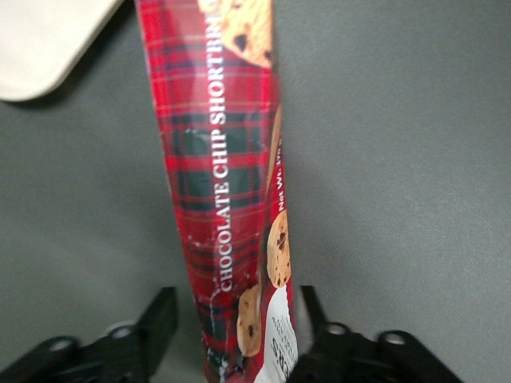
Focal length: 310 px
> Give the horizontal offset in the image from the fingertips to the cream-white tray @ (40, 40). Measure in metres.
Left 0.11 metres
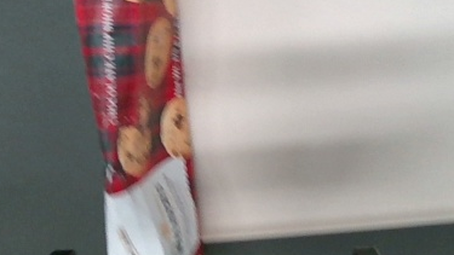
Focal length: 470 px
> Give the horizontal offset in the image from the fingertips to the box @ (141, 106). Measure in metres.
Left 0.05 metres
